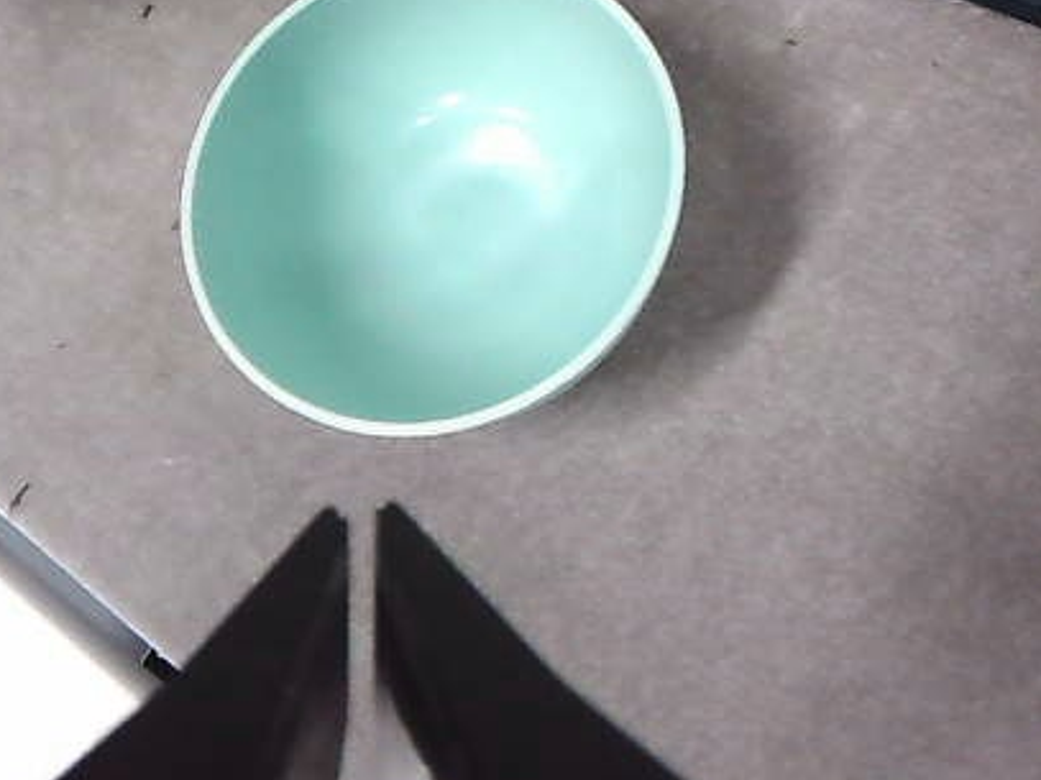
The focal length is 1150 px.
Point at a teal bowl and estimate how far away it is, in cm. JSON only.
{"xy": [433, 182], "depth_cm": 32.0}
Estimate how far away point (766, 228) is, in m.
0.292
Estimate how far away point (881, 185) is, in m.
0.285
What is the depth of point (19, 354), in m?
0.355
